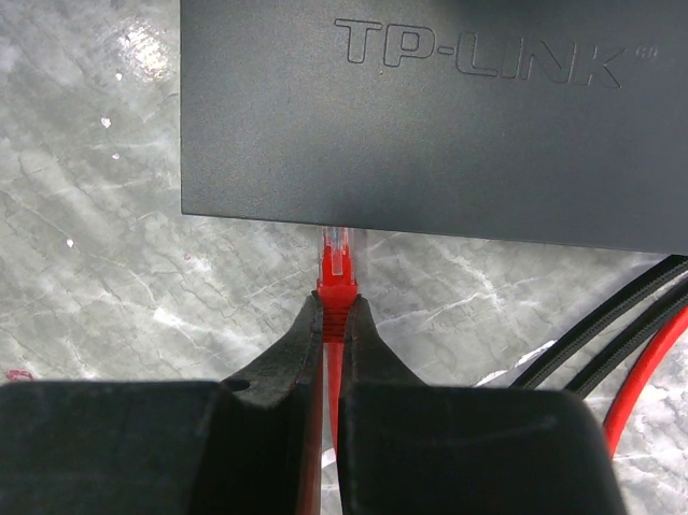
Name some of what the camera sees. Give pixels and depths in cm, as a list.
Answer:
- red plug (336,266): 13.5 cm

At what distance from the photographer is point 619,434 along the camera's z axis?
0.539ft

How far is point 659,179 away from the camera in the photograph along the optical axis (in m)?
0.116

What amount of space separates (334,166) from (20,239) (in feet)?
0.386

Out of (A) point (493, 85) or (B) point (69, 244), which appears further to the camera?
(B) point (69, 244)

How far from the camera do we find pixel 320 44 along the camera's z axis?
108 millimetres

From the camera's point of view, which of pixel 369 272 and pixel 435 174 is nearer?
pixel 435 174

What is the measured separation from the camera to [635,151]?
11.5 cm

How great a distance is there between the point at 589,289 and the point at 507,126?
0.076m

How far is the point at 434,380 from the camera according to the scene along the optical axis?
16.1 centimetres

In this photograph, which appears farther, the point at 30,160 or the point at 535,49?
the point at 30,160

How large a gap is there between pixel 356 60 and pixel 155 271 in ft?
0.327

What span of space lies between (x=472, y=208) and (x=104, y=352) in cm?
14.2

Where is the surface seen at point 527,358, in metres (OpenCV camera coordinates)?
(0.069, 0.038, 0.158)

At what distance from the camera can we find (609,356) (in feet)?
0.504

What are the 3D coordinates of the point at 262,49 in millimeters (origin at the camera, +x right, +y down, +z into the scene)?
(-21, -54, 109)

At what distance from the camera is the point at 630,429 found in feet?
0.543

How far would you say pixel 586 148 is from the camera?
11.5cm
